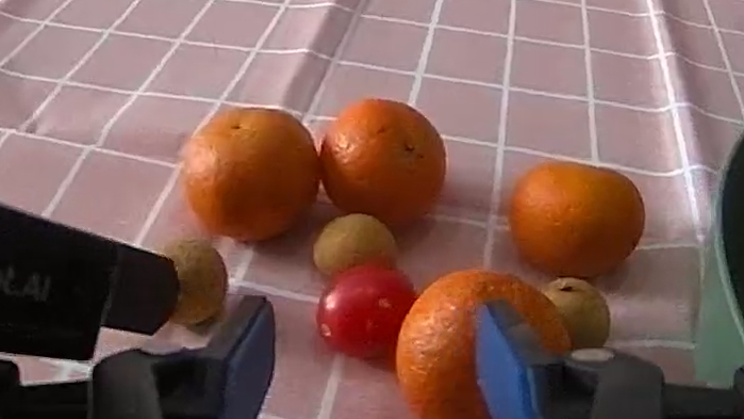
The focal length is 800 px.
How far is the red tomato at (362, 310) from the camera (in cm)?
23.5
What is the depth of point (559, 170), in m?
0.252
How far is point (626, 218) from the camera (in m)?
0.241
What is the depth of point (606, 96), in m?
0.350
